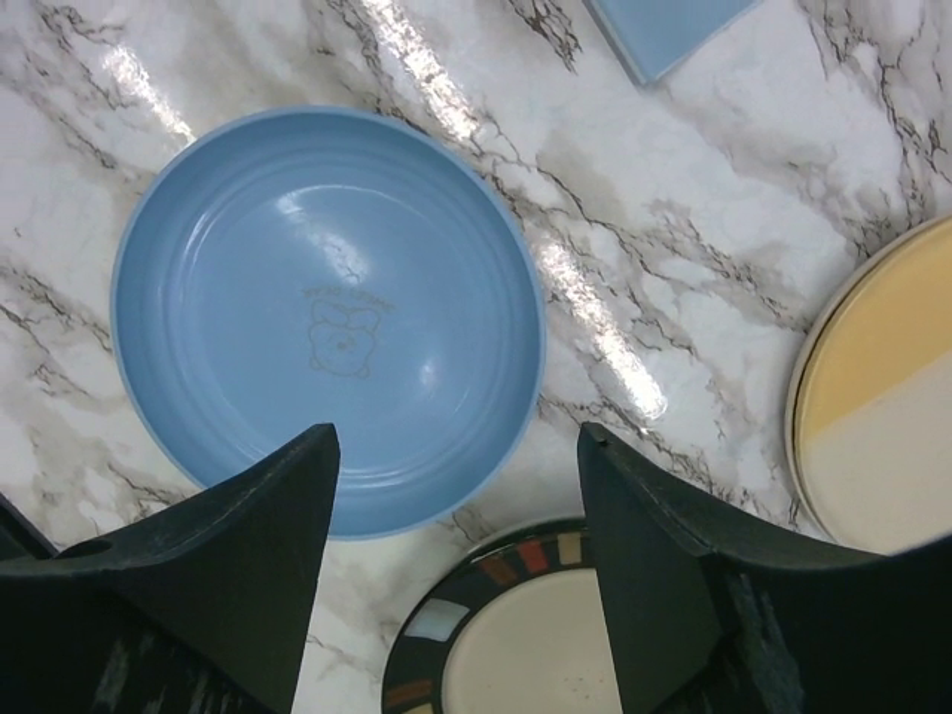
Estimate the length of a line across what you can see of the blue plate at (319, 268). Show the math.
True size: about 19.5 cm
Edges: (124, 235), (535, 396)
Size in pixels = sqrt((535 - 124)^2 + (396 - 235)^2) = 441 px
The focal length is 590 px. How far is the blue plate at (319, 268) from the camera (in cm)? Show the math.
Depth = focal length * true size / size in pixels = 590 * 19.5 / 441 = 26.1 cm
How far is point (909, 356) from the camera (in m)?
0.30
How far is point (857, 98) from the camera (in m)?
0.27
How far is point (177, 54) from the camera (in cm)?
26.6
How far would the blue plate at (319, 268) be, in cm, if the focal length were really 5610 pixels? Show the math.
Depth = focal length * true size / size in pixels = 5610 * 19.5 / 441 = 248.1 cm
